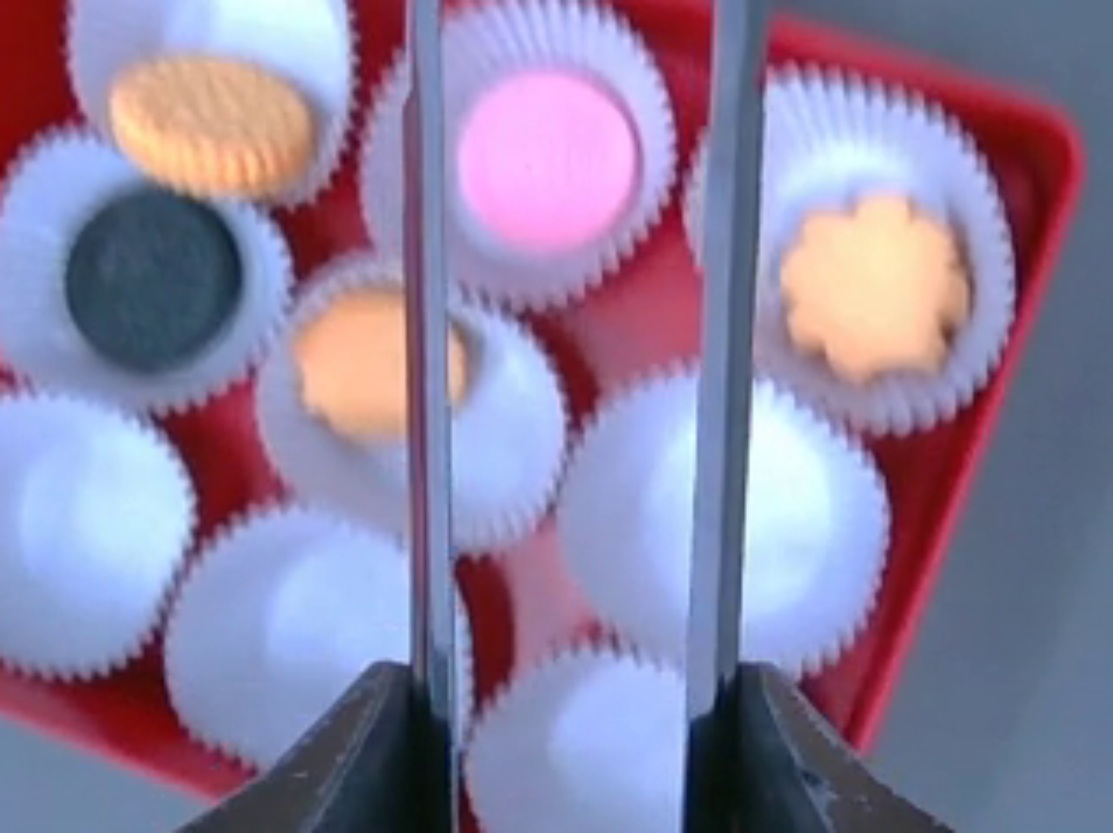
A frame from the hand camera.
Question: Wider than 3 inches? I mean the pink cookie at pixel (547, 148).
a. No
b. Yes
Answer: a

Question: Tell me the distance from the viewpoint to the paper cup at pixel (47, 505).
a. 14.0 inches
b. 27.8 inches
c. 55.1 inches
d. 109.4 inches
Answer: a

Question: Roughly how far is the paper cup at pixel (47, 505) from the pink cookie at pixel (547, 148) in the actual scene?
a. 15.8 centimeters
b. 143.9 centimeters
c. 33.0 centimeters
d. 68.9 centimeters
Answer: a

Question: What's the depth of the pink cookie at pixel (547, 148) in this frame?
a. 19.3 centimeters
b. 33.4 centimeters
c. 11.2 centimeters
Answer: b

